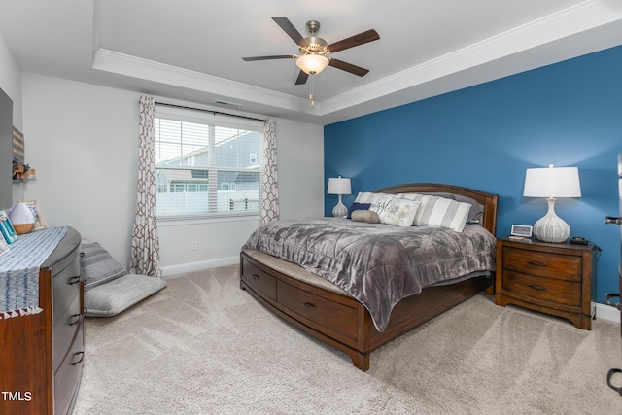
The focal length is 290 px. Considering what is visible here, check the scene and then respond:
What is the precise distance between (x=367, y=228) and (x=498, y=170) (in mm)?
1799

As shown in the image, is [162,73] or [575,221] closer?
[575,221]

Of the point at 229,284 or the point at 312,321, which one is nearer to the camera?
the point at 312,321

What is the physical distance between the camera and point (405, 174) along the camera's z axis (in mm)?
4234

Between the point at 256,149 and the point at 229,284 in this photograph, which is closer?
the point at 229,284

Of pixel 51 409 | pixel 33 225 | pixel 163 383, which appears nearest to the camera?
pixel 51 409

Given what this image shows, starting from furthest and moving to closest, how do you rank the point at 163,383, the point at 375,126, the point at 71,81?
the point at 375,126, the point at 71,81, the point at 163,383

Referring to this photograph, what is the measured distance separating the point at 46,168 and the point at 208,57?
2132 mm

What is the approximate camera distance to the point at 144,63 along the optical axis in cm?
318

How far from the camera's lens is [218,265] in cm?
435

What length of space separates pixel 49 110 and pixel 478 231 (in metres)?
4.73

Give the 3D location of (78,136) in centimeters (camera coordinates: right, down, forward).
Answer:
(-266, -81, 333)

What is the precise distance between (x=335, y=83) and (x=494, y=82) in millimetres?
1844

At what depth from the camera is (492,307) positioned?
2.78 m

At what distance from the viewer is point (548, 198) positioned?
271cm

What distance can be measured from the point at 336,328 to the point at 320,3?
7.96 feet

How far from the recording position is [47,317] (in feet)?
3.59

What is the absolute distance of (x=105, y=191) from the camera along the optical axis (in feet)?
11.5

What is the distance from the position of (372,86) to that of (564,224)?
262 cm

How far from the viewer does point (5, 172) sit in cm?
192

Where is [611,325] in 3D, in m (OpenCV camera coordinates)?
(2.49, 0.97, 2.41)

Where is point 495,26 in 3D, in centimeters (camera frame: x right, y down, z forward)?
(162, -159, 257)

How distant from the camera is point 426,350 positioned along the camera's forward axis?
6.68 feet
